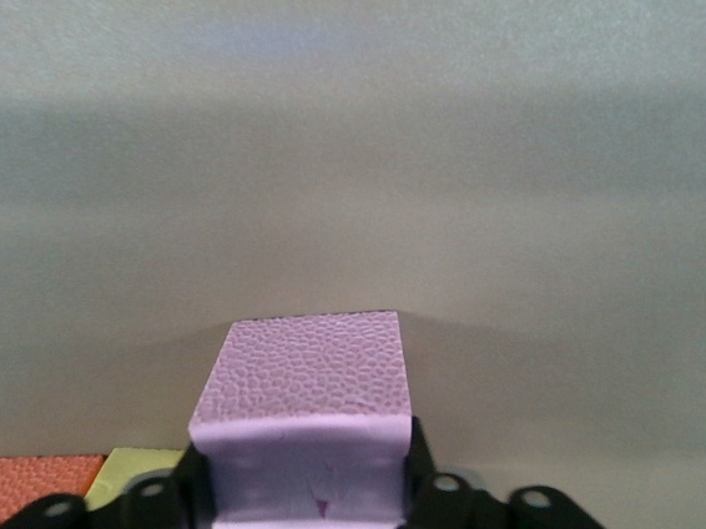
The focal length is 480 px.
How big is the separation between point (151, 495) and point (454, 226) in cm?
11.8

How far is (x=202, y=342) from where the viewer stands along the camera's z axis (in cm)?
17.9

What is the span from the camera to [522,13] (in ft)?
0.464

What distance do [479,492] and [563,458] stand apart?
109mm

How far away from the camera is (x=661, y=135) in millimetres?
155

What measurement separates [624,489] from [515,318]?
10.3 cm

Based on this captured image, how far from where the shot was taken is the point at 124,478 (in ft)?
0.608

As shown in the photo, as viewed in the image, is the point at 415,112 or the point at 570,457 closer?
the point at 415,112

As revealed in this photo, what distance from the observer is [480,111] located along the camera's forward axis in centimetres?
15.2

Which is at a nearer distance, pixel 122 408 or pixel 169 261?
pixel 169 261

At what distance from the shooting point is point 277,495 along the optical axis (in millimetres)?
134

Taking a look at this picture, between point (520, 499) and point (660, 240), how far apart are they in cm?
11.1

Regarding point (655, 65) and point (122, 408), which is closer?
point (655, 65)

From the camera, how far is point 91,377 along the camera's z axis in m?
0.185

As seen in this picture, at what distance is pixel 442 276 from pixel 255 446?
0.085 m

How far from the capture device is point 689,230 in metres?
0.167

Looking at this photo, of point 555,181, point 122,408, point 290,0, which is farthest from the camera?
point 122,408

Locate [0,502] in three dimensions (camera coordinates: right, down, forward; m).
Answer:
(-0.135, 0.091, 0.181)

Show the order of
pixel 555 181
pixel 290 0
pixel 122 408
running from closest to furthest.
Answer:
pixel 290 0 → pixel 555 181 → pixel 122 408

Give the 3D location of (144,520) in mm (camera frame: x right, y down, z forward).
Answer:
(-43, 53, 99)

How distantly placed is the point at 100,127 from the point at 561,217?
0.507 ft

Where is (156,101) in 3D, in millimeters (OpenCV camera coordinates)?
(-61, -51, 148)

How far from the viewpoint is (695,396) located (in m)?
0.193
